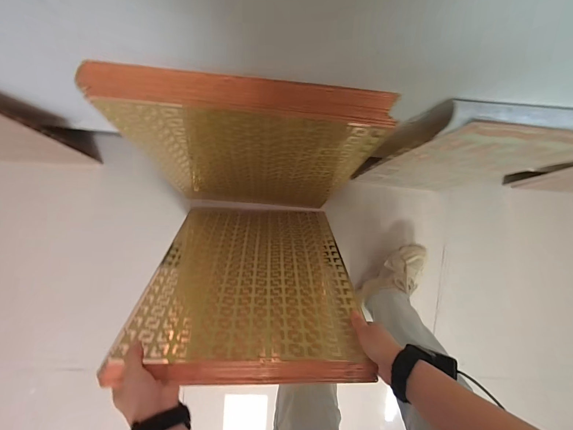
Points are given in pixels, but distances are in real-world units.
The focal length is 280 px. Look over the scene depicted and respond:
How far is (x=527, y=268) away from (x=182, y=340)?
4.978ft

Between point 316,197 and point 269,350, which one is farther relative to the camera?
point 316,197

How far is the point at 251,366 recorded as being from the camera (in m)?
0.41

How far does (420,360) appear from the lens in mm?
371

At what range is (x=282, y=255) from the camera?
63.8cm

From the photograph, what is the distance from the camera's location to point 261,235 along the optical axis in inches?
27.61

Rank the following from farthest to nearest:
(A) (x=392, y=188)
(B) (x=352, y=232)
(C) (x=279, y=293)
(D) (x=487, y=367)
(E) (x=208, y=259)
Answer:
1. (D) (x=487, y=367)
2. (B) (x=352, y=232)
3. (A) (x=392, y=188)
4. (E) (x=208, y=259)
5. (C) (x=279, y=293)

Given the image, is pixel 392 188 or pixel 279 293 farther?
pixel 392 188

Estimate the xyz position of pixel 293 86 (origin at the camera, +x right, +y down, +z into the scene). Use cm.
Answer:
(0.9, -16.5, 36.0)

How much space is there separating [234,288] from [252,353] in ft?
0.47

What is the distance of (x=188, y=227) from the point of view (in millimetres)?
731

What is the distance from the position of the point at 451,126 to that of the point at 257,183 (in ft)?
1.31

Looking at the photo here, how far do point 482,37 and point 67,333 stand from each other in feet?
8.90

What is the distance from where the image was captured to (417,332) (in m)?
0.61

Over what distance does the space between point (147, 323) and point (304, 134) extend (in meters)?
0.39

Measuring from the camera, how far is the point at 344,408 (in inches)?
45.40

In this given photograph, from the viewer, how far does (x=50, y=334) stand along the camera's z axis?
6.184 ft

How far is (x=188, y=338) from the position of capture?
0.43 meters

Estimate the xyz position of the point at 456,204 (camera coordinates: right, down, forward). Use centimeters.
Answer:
(54.8, -3.5, 89.8)

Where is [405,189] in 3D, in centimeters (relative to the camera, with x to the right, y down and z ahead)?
(35.1, -7.4, 82.4)

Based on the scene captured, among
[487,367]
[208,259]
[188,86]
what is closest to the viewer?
[188,86]

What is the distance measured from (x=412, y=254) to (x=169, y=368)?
652mm

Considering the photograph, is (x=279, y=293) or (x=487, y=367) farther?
(x=487, y=367)
